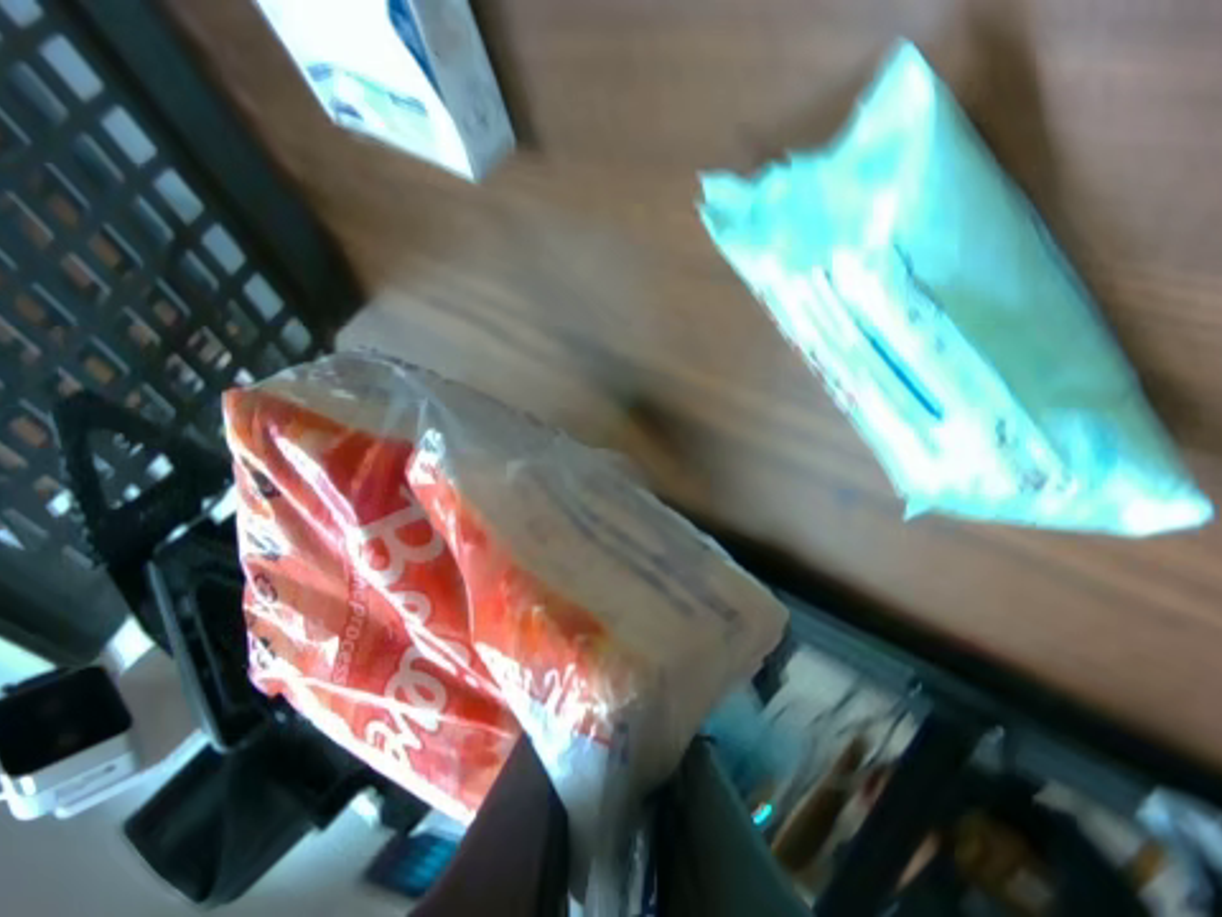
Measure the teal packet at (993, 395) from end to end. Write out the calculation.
Real span ≈ 11.1 cm
Edges: (821, 150), (1089, 532)
Apparent span = √((1089 − 821)² + (532 − 150)²) = 467 px
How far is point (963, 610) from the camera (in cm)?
33.9
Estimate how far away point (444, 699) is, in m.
0.117
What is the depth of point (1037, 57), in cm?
15.6
